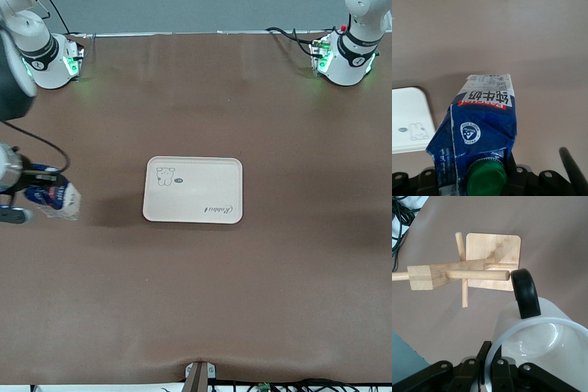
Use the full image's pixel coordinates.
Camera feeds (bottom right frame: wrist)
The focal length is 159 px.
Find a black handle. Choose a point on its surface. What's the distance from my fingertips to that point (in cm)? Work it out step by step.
Where the fingertips would meet: pixel (491, 355), depth ≈ 16.4 cm
Black handle: pixel (526, 293), depth ≈ 11.7 cm
Forward = object depth − fingertip depth = 11.7 − 16.4 = -4.7 cm
Right of the fingertips ≈ 2.9 cm
Down from the fingertips ≈ -6.4 cm
Distance = √(forward² + right² + down²) = √((-4.7)² + 2.9² + (-6.4)²) = 8.5 cm
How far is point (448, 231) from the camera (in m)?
0.48
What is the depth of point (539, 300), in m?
0.17
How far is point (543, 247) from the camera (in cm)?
45.0
